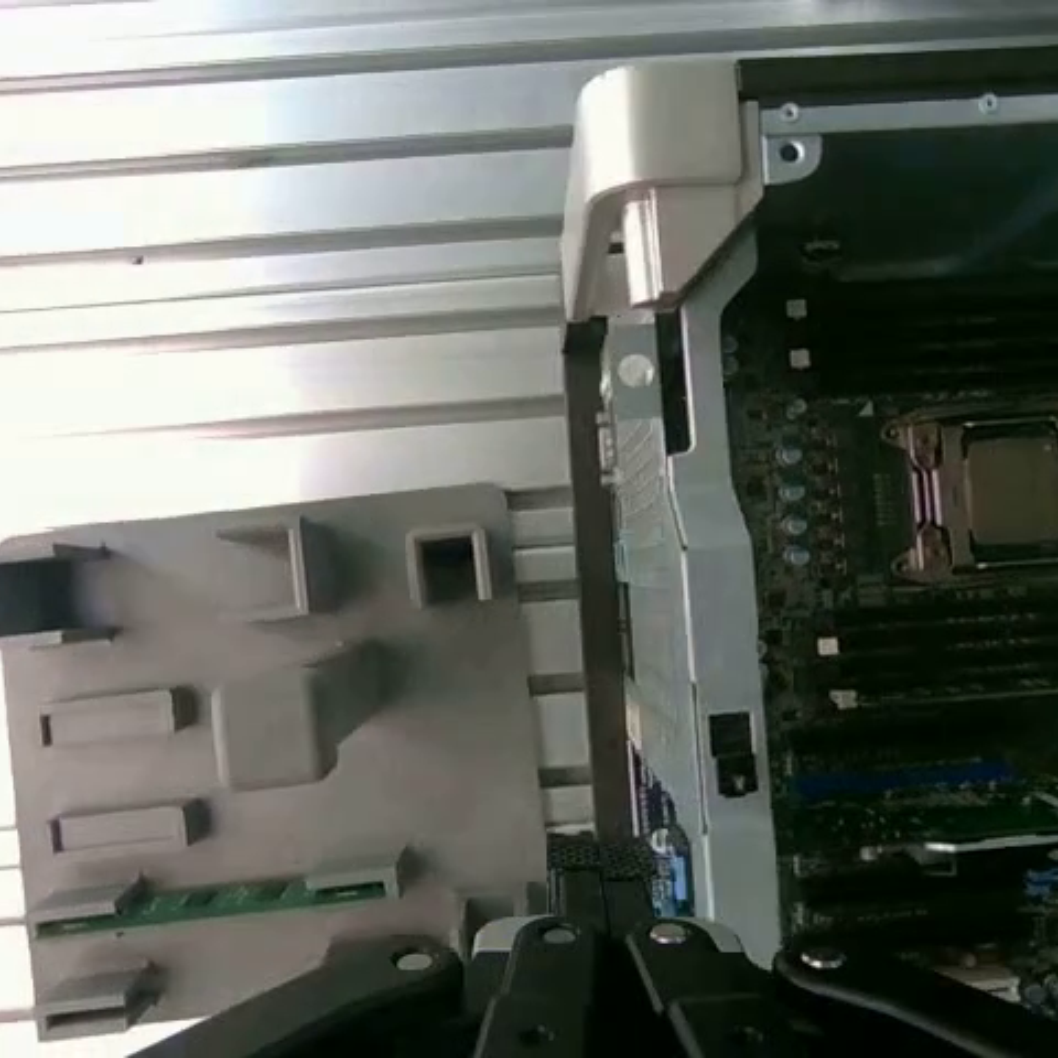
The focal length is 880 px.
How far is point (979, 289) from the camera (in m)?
0.36
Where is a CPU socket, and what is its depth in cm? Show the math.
Position in the image: (1010, 483)
Edges: (1000, 405), (1013, 575)
Apparent span = sqrt((1013 - 1000)**2 + (575 - 405)**2) = 170 px
Actual span ~ 7.0 cm
Depth = focal length * actual span / apparent span = 880 * 7.0 / 170 = 36.2 cm
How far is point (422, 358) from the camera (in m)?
0.38
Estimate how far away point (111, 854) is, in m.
0.35
